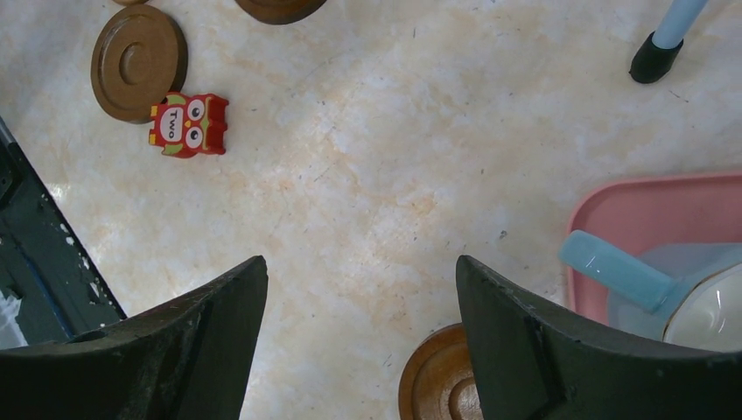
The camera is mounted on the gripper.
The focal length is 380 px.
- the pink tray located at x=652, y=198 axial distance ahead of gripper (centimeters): 6.9
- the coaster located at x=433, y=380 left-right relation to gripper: right
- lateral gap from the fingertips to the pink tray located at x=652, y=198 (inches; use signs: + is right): 6.7
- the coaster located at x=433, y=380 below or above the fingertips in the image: below
